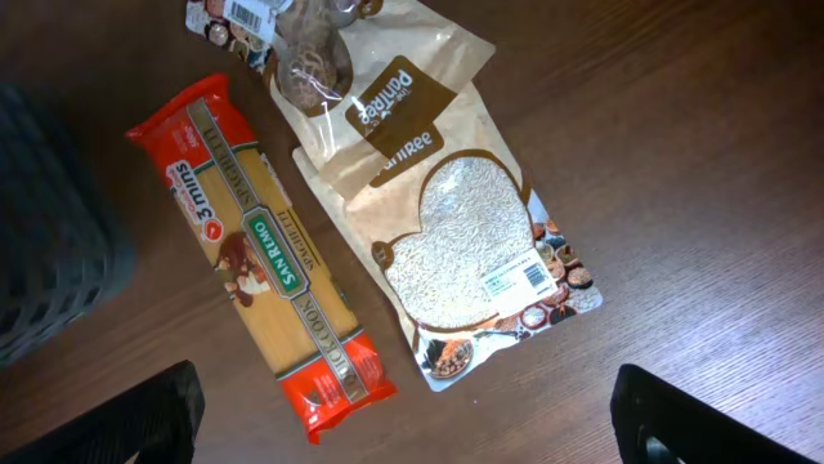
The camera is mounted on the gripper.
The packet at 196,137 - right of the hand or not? no
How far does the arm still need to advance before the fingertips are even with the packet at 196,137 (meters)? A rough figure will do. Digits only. 0.27
